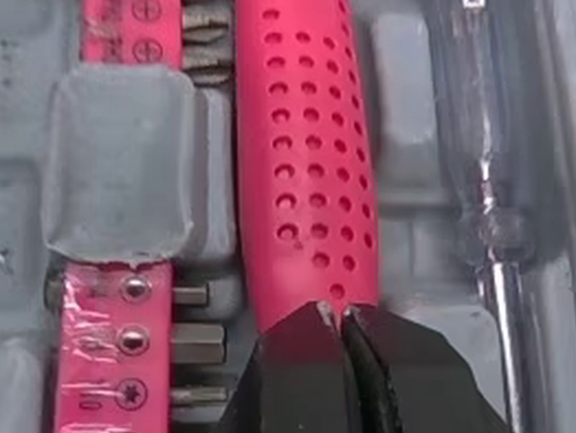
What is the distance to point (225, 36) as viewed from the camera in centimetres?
15.0

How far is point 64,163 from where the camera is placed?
130 millimetres

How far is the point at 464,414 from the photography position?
0.070m

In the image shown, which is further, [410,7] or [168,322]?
[410,7]

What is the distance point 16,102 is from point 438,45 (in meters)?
0.072

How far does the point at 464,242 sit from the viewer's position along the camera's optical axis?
13.8 cm

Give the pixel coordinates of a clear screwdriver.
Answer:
(475, 84)

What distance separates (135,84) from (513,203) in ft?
0.207

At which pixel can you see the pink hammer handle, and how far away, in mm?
(306,104), 135 mm

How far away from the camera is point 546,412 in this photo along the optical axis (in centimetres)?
12.5

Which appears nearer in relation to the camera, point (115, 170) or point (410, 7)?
point (115, 170)

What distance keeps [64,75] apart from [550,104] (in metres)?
0.081

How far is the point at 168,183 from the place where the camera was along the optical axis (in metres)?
0.130

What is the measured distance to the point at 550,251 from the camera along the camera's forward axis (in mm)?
133

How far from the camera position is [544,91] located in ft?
0.461

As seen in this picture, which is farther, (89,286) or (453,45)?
(453,45)

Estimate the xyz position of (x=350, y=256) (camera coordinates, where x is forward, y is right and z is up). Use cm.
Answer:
(12.8, 0.9, -0.6)

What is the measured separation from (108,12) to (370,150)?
4.9 centimetres

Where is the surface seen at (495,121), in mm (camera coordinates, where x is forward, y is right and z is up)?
(144, 34, 15)
